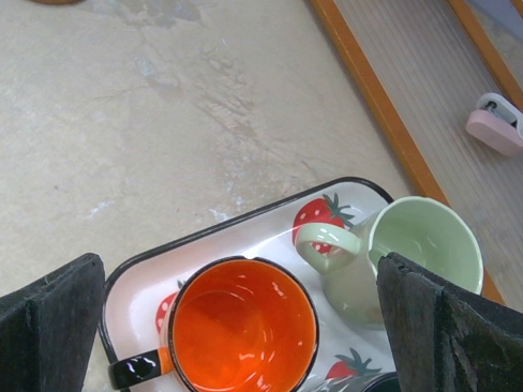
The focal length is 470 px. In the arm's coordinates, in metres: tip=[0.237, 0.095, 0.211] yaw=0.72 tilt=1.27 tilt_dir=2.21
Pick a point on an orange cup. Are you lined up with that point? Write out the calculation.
Orange cup: at (238, 348)
Where the gripper would land if lowered straight down: (174, 331)
Gap right in the image ~ 0.047 m
Gap up in the image ~ -0.010 m
Image right, in the arm's axes = (cos(yaw), sin(yaw)) = (cos(0.72), sin(0.72)) = (0.752, 0.659)
Image up, in the arm's axes = (-sin(yaw), cos(yaw)) = (-0.659, 0.752)
Move = gap right * image right + gap up * image up = 0.047 * (0.752, 0.659) + (-0.010) * (-0.659, 0.752) = (0.042, 0.023) m
New position = tip + move = (0.237, 0.095) + (0.042, 0.023) = (0.279, 0.118) m
Distance to move = sqrt(0.042**2 + 0.023**2) = 0.048 m
Lined up (within 0.02 m)? 0.048 >= 0.02, so no
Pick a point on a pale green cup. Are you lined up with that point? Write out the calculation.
Pale green cup: at (418, 228)
Where the gripper would land if lowered straight down: (174, 331)
Gap right in the image ~ 0.168 m
Gap up in the image ~ 0.071 m
Image right, in the arm's axes = (cos(yaw), sin(yaw)) = (cos(0.72), sin(0.72)) = (0.752, 0.659)
Image up, in the arm's axes = (-sin(yaw), cos(yaw)) = (-0.659, 0.752)
Move = gap right * image right + gap up * image up = 0.168 * (0.752, 0.659) + 0.071 * (-0.659, 0.752) = (0.080, 0.164) m
New position = tip + move = (0.237, 0.095) + (0.080, 0.164) = (0.317, 0.259) m
Distance to move = sqrt(0.080**2 + 0.164**2) = 0.182 m
Lined up (within 0.02 m)? 0.182 >= 0.02, so no
